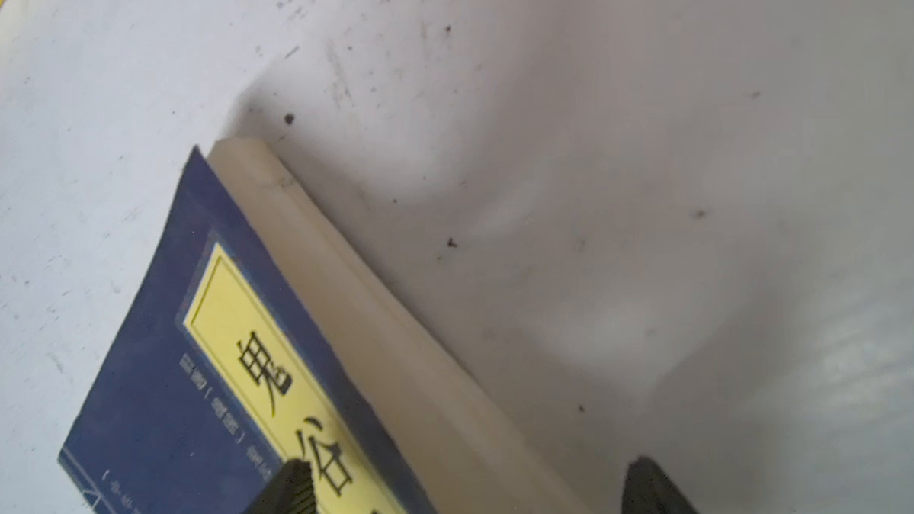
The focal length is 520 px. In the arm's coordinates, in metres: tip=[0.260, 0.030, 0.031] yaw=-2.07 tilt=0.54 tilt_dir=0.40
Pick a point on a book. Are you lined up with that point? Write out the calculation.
Book: at (267, 361)
Where the gripper would land: (504, 423)
Offset right in the image ≈ -0.046 m
Offset up in the image ≈ 0.014 m
Image right, in the arm's axes = (cos(yaw), sin(yaw)) = (cos(-2.07), sin(-2.07)) = (-0.479, -0.878)
Image up, in the arm's axes = (-sin(yaw), cos(yaw)) = (0.878, -0.479)
Move = offset right × image right + offset up × image up = -0.046 × (-0.479, -0.878) + 0.014 × (0.878, -0.479) = (0.034, 0.034) m
Target = tip + move = (0.260, 0.030) + (0.034, 0.034) = (0.294, 0.064) m
Distance to move = √(0.034² + 0.034²) = 0.048 m
Lined up (within 0.02 m)? 0.048 ≥ 0.02, so no
